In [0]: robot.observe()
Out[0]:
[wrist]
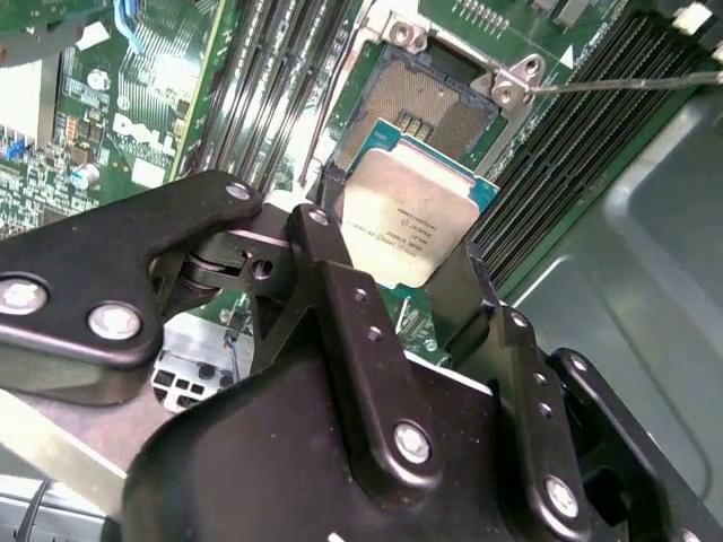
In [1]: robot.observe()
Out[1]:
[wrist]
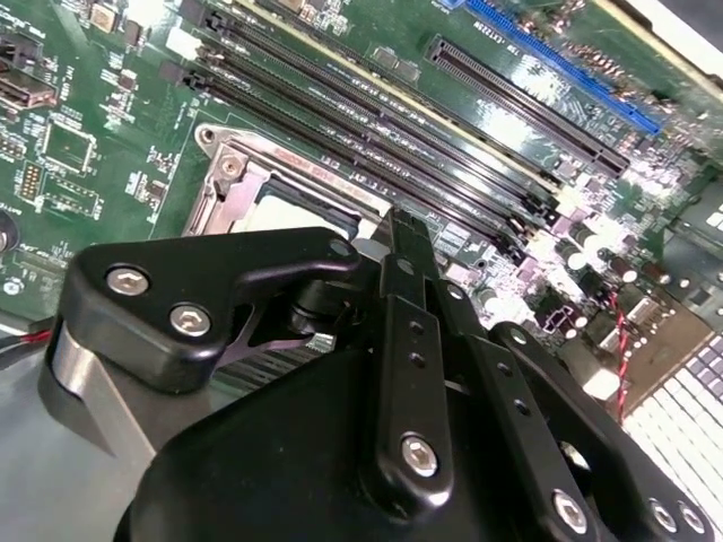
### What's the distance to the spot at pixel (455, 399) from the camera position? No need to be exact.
It's 91 millimetres away.

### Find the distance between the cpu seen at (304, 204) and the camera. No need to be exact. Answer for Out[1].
Looks like 178 millimetres.

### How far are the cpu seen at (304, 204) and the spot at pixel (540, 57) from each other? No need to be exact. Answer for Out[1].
approx 102 millimetres

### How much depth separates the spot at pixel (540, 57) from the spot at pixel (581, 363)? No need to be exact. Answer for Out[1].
The spot at pixel (581, 363) is 51 millimetres farther back.

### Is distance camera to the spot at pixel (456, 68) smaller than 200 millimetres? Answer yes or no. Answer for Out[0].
Yes.

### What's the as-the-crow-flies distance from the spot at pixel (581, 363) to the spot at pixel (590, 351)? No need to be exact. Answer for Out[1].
Close to 7 millimetres.

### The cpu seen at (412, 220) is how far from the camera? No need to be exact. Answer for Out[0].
Around 145 millimetres.

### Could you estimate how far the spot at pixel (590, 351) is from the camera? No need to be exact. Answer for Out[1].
I'd estimate 207 millimetres.

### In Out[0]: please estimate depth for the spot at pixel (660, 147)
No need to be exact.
Roughly 185 millimetres.

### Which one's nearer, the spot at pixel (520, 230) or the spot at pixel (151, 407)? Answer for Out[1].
I'd say the spot at pixel (151, 407).

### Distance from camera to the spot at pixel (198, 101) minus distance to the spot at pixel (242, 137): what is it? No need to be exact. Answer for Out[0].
Something like -33 millimetres.

